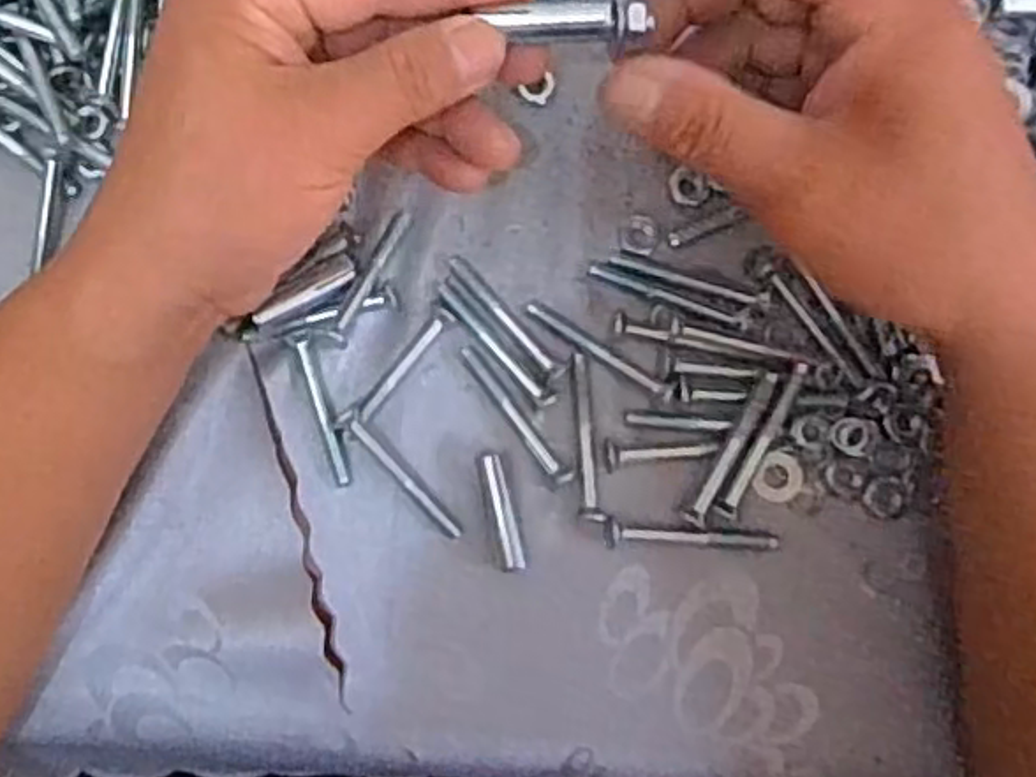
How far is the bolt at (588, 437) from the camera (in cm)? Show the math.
Edge pixels: (577, 353), (592, 521)
True size ≈ 5.6 cm
Size in the image = √((592 − 577)² + (521 − 353)²) = 169 px
Focal length ≈ 1060 px
Depth = focal length × true size ÷ size in the image = 1060 × 5.6 ÷ 169 = 35.1 cm
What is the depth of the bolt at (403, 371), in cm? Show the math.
Edge pixels: (445, 313), (360, 419)
True size ≈ 4.6 cm
Size in the image = √((445 − 360)² + (419 − 313)²) = 136 px
Depth = focal length × true size ÷ size in the image = 1060 × 4.6 ÷ 136 = 35.9 cm
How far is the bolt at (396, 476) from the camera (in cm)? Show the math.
Edge pixels: (344, 415), (462, 534)
True size ≈ 5.6 cm
Size in the image = √((462 − 344)² + (534 − 415)²) = 168 px
Depth = focal length × true size ÷ size in the image = 1060 × 5.6 ÷ 168 = 35.3 cm
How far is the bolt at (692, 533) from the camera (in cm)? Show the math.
Edge pixels: (604, 530), (781, 543)
True size ≈ 5.8 cm
Size in the image = √((781 − 604)² + (543 − 530)²) = 177 px
Depth = focal length × true size ÷ size in the image = 1060 × 5.8 ÷ 177 = 34.7 cm
